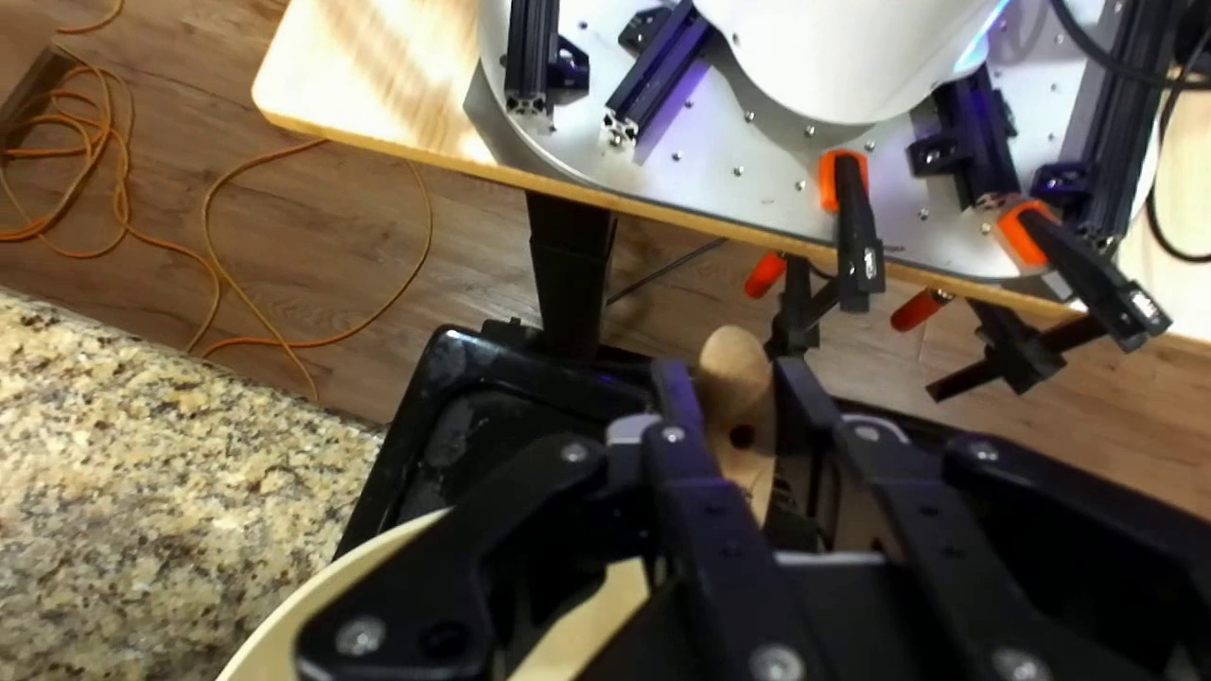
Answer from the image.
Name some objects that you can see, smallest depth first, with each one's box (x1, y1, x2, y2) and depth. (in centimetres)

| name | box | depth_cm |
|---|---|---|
| black orange clamp | [746, 149, 886, 358] | 42.3 |
| black orange clamp | [927, 198, 1171, 401] | 49.3 |
| orange cord | [0, 0, 434, 401] | 140.6 |

